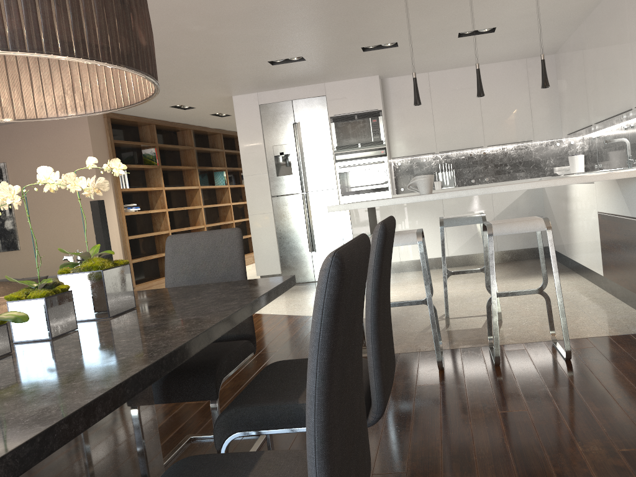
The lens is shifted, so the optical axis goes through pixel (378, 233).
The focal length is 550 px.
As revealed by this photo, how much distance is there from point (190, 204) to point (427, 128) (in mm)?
4274

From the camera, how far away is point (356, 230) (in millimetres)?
6987

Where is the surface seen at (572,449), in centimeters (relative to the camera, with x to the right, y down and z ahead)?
(74, 82, 206)

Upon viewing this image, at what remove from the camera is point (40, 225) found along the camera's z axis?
715 centimetres

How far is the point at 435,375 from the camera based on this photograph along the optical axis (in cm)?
305

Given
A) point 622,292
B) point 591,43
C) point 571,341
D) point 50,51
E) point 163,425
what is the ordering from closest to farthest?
point 50,51 → point 163,425 → point 571,341 → point 622,292 → point 591,43

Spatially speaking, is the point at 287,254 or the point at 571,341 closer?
the point at 571,341

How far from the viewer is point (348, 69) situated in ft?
20.6

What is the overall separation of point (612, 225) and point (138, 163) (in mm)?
6584

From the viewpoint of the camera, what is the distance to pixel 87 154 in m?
6.84

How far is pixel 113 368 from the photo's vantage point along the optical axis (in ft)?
3.56

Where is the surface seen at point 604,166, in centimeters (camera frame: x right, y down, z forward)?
(264, -77, 636)

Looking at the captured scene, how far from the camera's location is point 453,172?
7.16 metres

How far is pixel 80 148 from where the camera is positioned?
686 cm

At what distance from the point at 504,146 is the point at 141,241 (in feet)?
17.3

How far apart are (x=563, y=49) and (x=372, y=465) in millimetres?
5660

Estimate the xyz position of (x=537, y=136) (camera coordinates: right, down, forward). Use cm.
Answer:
(201, -122, 689)

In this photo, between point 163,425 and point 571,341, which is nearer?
point 163,425

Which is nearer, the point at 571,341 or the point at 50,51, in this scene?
the point at 50,51

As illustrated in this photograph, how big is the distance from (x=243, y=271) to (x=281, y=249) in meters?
4.70

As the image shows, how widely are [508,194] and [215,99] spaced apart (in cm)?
395

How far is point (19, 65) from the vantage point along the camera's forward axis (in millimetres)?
1221

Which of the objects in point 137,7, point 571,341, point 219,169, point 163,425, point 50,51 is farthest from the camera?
point 219,169
